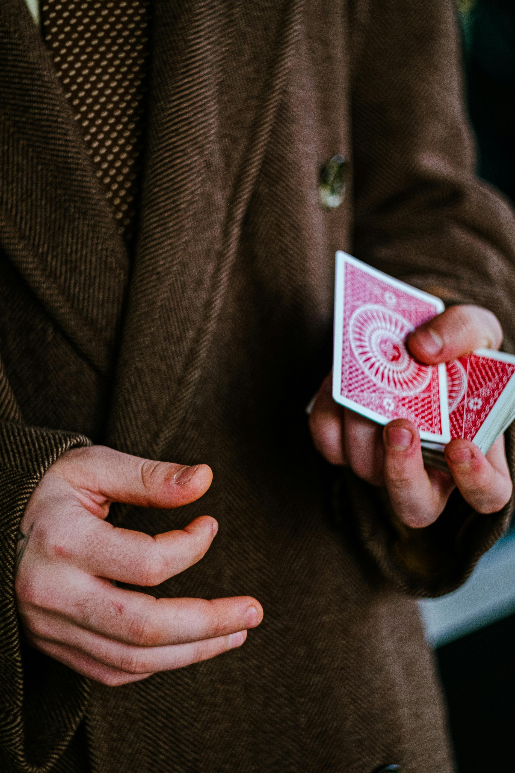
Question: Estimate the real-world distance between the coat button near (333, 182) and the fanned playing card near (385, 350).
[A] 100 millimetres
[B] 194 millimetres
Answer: [A] 100 millimetres

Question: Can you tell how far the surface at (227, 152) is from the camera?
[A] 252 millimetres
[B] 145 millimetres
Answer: [A] 252 millimetres

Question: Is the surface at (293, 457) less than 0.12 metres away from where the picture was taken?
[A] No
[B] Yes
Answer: [A] No

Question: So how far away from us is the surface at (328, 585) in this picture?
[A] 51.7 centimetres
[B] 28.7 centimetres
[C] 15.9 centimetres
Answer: [B] 28.7 centimetres

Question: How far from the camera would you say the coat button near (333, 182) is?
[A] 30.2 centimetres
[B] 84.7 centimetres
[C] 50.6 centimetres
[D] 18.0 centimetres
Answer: [A] 30.2 centimetres

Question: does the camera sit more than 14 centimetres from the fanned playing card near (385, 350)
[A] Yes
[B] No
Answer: [A] Yes

